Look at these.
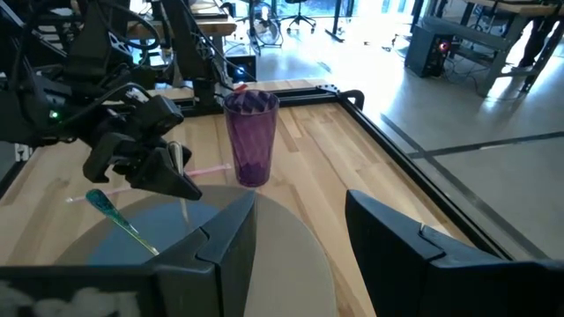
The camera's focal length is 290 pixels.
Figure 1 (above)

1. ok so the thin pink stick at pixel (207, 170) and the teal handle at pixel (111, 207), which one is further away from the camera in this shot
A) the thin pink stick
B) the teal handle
A) the thin pink stick
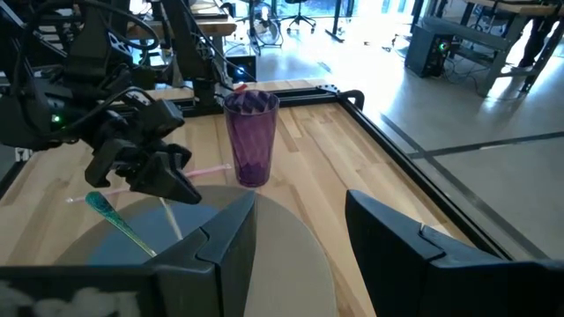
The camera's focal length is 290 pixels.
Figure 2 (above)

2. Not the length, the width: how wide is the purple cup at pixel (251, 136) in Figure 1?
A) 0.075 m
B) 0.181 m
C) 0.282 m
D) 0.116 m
A) 0.075 m
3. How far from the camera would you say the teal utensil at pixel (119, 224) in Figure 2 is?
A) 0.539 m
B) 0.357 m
B) 0.357 m
